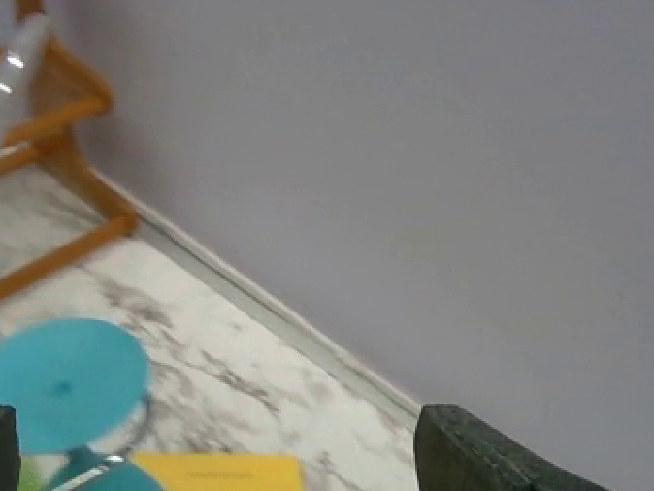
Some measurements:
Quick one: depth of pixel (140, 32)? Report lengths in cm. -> Estimated at 77.0 centimetres.
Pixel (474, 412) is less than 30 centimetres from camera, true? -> nope
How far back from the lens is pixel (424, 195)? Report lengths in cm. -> 65.3 centimetres or so.
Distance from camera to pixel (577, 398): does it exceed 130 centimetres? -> nope
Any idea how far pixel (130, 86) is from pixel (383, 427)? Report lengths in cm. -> Somewhere around 44.1 centimetres.
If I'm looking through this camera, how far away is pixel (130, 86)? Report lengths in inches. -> 32.1 inches or so.
